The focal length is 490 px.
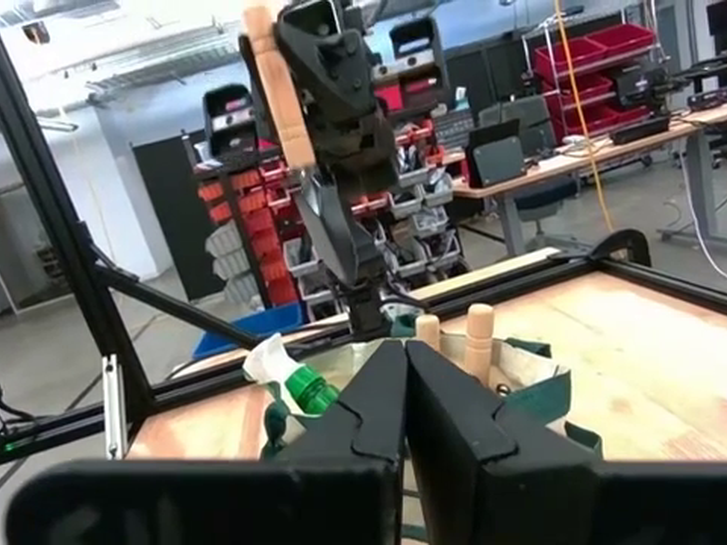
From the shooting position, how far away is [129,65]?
15.517ft

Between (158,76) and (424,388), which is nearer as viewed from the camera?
(424,388)

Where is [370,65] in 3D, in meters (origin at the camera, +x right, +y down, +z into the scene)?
(0.005, -0.139, 0.329)

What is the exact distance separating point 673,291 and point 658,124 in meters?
2.265

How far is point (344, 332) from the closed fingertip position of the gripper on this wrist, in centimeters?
67.9

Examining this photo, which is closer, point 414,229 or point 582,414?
point 582,414

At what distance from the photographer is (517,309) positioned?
2.367 ft

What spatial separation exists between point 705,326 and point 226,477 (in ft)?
2.073

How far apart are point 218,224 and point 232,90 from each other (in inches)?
104.54

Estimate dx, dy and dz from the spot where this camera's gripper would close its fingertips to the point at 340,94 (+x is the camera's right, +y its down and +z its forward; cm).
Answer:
(-2.3, -13.2, 20.0)

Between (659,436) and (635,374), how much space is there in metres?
0.100

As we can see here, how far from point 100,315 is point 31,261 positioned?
18.892 ft

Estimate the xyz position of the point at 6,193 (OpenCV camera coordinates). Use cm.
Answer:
(-389.1, -86.7, 519.0)

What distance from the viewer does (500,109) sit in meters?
3.334

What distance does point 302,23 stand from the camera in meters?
0.364

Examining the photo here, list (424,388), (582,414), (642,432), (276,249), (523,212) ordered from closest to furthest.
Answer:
(424,388) → (642,432) → (582,414) → (276,249) → (523,212)

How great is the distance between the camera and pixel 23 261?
17.465 ft

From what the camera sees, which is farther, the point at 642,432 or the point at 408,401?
the point at 642,432

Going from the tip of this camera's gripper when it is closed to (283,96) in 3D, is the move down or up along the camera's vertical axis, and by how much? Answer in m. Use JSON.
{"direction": "up", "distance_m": 0.124}

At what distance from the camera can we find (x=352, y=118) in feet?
1.080

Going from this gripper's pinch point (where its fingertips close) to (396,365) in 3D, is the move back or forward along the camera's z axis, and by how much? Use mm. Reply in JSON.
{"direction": "back", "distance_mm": 20}

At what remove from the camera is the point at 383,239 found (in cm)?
242.5

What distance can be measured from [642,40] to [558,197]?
2.917m

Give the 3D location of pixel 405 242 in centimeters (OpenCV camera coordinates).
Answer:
(20.7, -14.7, 244.5)

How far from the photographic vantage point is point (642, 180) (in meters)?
4.642

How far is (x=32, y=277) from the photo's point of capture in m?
5.368

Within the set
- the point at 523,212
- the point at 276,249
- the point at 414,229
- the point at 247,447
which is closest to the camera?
the point at 247,447
